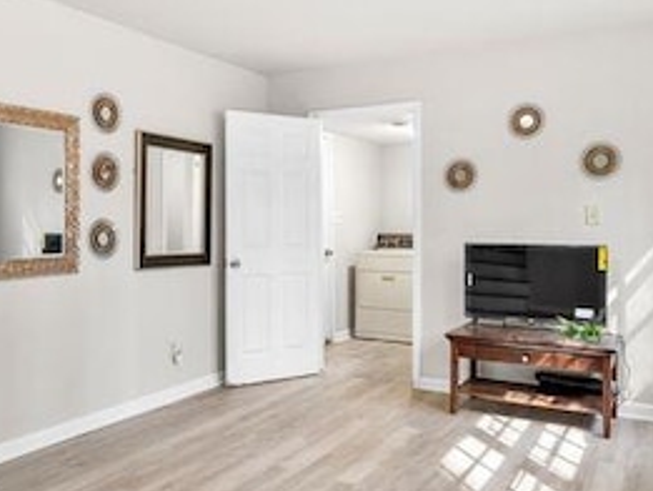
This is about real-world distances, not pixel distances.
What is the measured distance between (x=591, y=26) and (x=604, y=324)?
6.06 ft

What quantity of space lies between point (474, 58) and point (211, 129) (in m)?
1.95

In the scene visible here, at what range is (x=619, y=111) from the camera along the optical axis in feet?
13.9

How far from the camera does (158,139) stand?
14.4ft

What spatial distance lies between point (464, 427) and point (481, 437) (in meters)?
0.18

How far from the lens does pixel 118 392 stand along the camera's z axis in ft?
13.6

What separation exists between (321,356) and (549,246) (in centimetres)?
200

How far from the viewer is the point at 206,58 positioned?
4.84m

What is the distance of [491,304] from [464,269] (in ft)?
1.08

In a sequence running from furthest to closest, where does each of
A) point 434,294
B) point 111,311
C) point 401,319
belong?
point 401,319
point 434,294
point 111,311

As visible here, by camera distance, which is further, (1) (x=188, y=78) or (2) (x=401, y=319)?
(2) (x=401, y=319)

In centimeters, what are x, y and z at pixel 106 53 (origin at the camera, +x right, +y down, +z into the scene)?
(-134, -116, 396)

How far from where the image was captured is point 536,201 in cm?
449

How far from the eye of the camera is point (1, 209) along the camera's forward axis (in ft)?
11.0

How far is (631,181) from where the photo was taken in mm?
4222

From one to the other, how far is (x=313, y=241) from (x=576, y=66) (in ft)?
7.36

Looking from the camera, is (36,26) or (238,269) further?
(238,269)

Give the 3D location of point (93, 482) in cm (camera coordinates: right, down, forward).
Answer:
(-109, 109, 318)

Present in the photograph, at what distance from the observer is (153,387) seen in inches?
174

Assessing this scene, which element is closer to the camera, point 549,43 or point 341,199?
point 549,43

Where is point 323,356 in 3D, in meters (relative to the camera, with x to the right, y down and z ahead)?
(-0.03, 0.94, 5.88)

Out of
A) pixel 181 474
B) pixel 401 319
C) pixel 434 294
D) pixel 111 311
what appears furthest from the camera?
pixel 401 319

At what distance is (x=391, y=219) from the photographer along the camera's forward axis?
7881mm
